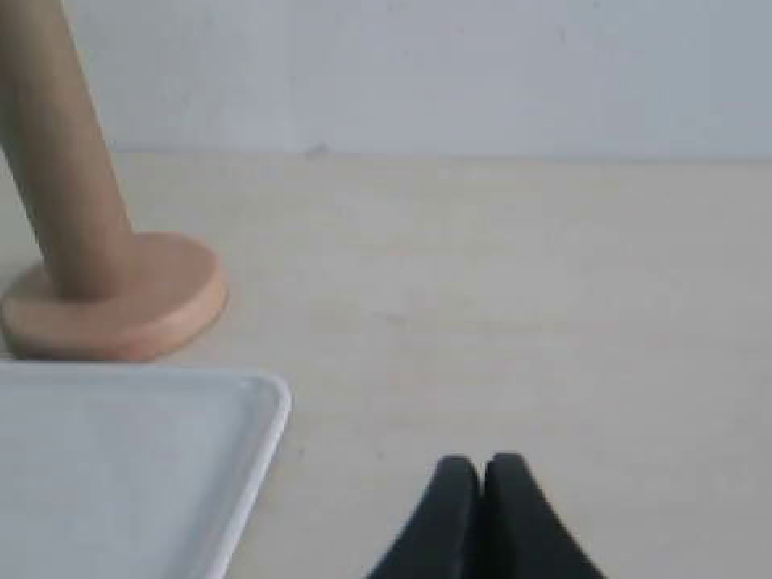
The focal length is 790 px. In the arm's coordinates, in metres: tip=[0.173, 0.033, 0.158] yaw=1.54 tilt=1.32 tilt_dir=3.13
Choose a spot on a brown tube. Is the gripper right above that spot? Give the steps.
Brown tube: pixel (26, 58)
Spot straight below the gripper: below the picture
Gap right in the picture ≈ -0.226 m
Gap up in the picture ≈ 0.311 m
Picture right, in the arm's axes = (cos(yaw), sin(yaw)) = (cos(1.54), sin(1.54)) = (0.031, 1.000)
Picture up, in the arm's axes = (-sin(yaw), cos(yaw)) = (-1.000, 0.031)
Move = gap right * picture right + gap up * picture up = -0.226 * (0.031, 1.000) + 0.311 * (-1.000, 0.031) = (-0.318, -0.216) m
Target = tip + move = (0.173, 0.033) + (-0.318, -0.216) = (-0.145, -0.183) m
Length of the move = sqrt((-0.318)^2 + (-0.216)^2) = 0.384 m
Lined up (within 0.02 m)? 0.384 >= 0.02, so no
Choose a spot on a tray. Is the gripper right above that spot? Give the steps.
Tray: pixel (120, 474)
Spot straight below the gripper: below the picture
Gap right in the picture ≈ -0.183 m
Gap up in the picture ≈ 0.187 m
Picture right, in the arm's axes = (cos(yaw), sin(yaw)) = (cos(1.54), sin(1.54)) = (0.031, 1.000)
Picture up, in the arm's axes = (-sin(yaw), cos(yaw)) = (-1.000, 0.031)
Move = gap right * picture right + gap up * picture up = -0.183 * (0.031, 1.000) + 0.187 * (-1.000, 0.031) = (-0.193, -0.177) m
Target = tip + move = (0.173, 0.033) + (-0.193, -0.177) = (-0.020, -0.144) m
Length of the move = sqrt((-0.193)^2 + (-0.177)^2) = 0.262 m
Lined up (within 0.02 m)? 0.262 >= 0.02, so no
